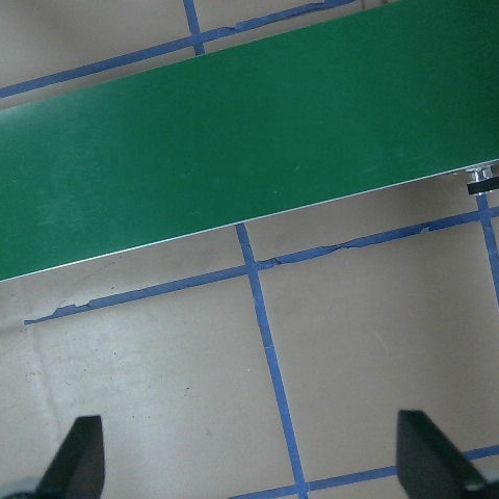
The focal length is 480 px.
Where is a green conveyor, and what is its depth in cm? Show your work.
Position in the image: (406, 90)
Endpoints: (186, 61), (225, 224)
Size in pixels = sqrt((225 - 186)^2 + (224 - 61)^2) = 168 px
Actual size: about 14.7 cm
Depth = focal length * actual size / size in pixels = 480 * 14.7 / 168 = 42.0 cm
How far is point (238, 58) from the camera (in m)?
0.418
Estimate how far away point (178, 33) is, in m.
0.491
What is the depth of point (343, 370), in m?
0.502
